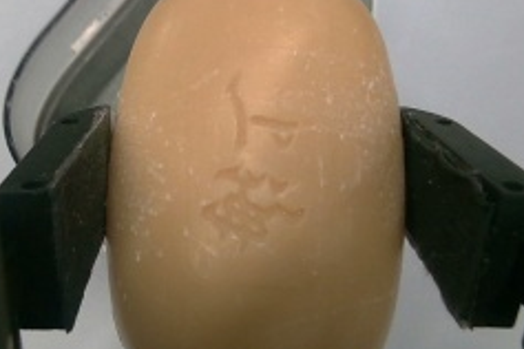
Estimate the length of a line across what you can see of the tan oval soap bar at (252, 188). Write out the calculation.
Physical size ≈ 5.4 cm
Edge pixels: (109, 188), (403, 188)
Size in pixels = 403 - 109 = 294 px
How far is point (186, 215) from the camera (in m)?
0.076
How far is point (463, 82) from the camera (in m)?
0.196
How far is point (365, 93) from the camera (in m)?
0.084
